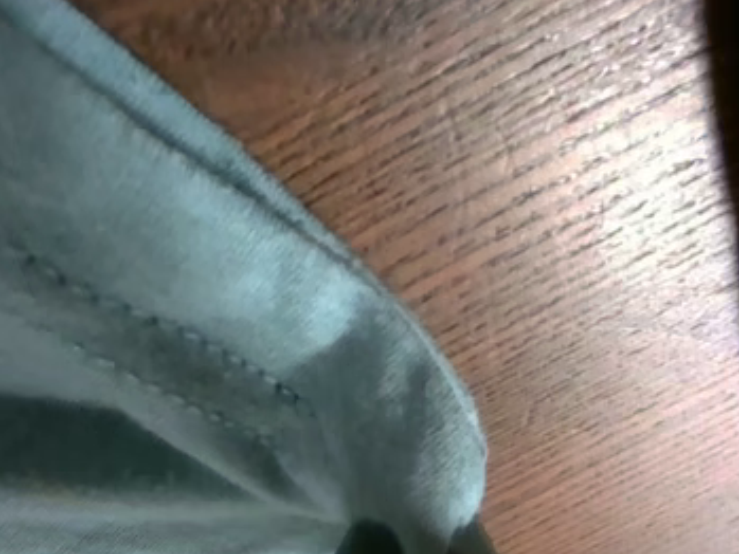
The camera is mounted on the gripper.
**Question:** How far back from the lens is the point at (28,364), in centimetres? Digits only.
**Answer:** 7.3

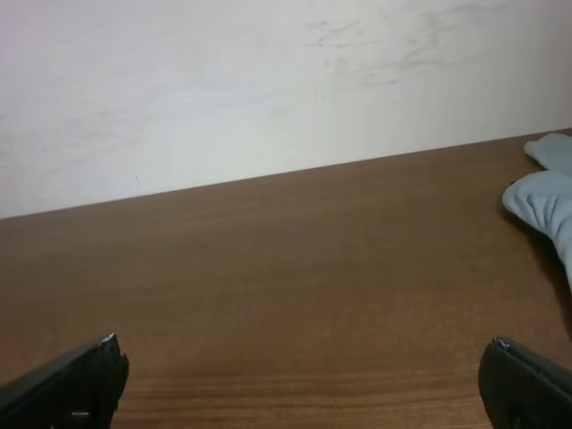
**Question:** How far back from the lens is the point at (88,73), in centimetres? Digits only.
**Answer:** 57.6

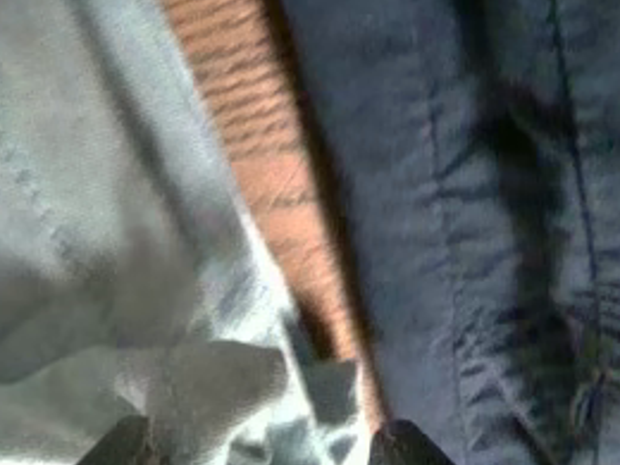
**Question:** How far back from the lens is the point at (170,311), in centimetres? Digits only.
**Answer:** 11.9

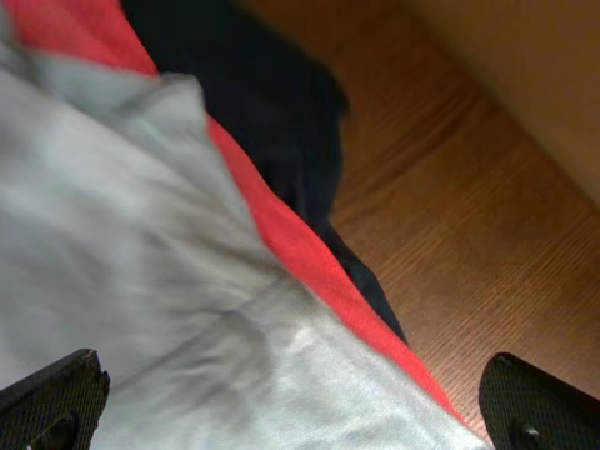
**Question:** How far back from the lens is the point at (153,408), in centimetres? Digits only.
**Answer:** 15.3

